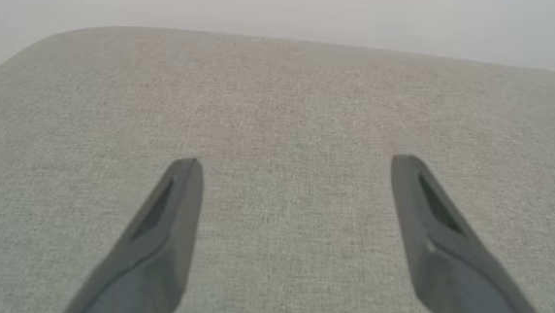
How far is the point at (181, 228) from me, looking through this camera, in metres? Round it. Around 0.09m.
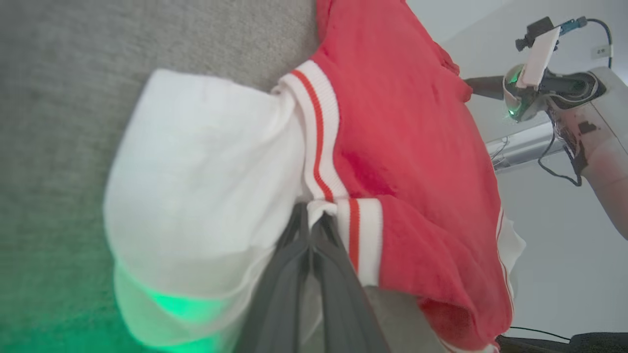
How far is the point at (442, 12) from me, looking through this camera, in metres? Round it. Around 0.54m.
